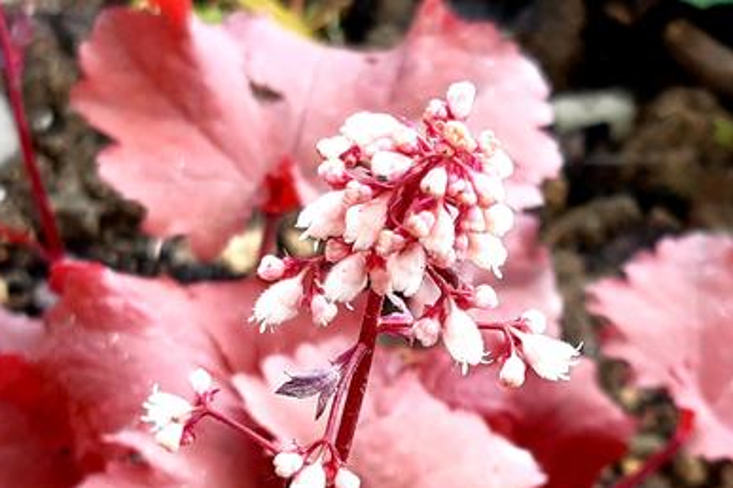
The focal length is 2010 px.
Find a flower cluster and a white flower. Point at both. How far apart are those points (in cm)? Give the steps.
Flower cluster: at (411, 237), depth ≈ 25.5 cm
White flower: at (463, 337), depth ≈ 25.9 cm
Gap across the image ≈ 1.4 cm
Depth gap = 25.9 - 25.5 = 0.4 cm
Total distance = √(gap across the image² + depth gap²) = √(1.4² + 0.4²) = 1.5 cm
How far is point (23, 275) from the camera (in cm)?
43.2
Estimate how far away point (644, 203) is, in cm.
47.5
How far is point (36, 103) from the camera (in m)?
0.450
